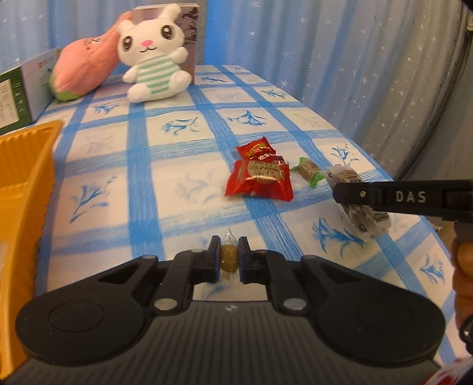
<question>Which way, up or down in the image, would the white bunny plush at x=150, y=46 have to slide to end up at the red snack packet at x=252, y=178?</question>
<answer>down</answer>
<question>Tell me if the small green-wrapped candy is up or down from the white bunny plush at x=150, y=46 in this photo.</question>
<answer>down</answer>
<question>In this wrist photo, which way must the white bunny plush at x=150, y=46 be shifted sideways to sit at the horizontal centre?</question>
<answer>right</answer>
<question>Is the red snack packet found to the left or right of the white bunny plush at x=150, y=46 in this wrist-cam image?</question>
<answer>right</answer>
